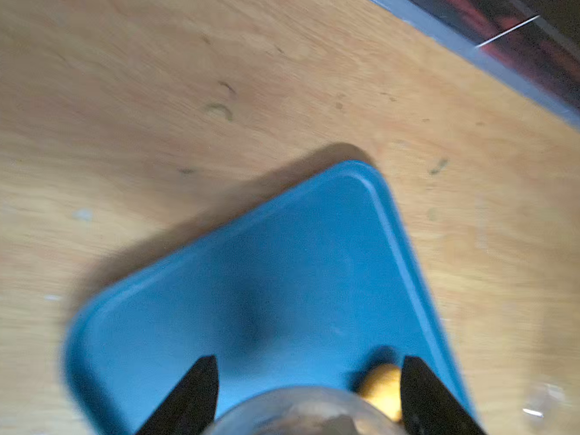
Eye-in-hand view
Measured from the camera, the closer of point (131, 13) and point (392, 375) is point (131, 13).
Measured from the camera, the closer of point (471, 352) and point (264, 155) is point (264, 155).
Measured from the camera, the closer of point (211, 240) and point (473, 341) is point (211, 240).
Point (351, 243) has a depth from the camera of 22.0 centimeters.
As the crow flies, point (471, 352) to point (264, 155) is 26.4 centimeters.
